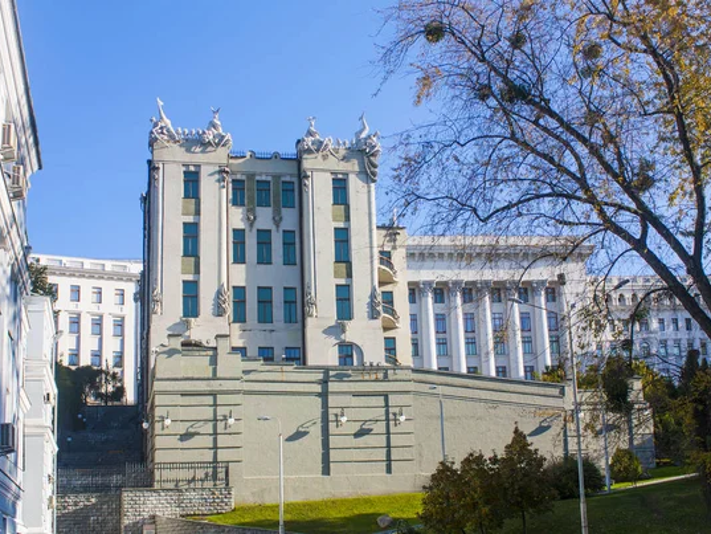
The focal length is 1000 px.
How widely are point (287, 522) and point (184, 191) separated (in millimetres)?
20037

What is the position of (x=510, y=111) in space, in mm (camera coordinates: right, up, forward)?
(2587, 2587, 16670)

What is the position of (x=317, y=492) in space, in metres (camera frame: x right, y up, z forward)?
(-1.73, -10.12, 44.88)

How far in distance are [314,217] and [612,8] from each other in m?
38.8

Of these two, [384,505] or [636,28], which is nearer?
[636,28]

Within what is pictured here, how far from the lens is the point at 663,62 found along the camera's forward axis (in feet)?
51.1

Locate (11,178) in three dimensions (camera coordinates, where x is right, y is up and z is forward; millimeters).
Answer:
(-9038, 2329, 26209)

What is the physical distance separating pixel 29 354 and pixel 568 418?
26.7 metres

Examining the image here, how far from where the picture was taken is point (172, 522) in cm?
4157

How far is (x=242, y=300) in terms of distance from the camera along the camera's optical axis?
5307 cm

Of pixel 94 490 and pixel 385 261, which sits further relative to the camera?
pixel 385 261

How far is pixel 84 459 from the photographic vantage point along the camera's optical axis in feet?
178

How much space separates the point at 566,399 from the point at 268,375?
15.0m

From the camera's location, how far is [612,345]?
1718cm

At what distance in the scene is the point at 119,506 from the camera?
42632 millimetres

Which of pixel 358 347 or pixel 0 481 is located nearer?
pixel 0 481

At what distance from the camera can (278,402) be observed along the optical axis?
4566 cm

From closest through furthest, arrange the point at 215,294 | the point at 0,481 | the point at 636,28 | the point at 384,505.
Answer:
the point at 636,28, the point at 0,481, the point at 384,505, the point at 215,294

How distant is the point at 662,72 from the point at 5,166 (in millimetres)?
19004

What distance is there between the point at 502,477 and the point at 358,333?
21.5 meters

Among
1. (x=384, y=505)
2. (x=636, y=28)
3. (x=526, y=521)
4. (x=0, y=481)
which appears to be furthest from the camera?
(x=384, y=505)

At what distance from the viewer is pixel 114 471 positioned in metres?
45.6

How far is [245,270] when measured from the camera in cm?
5341
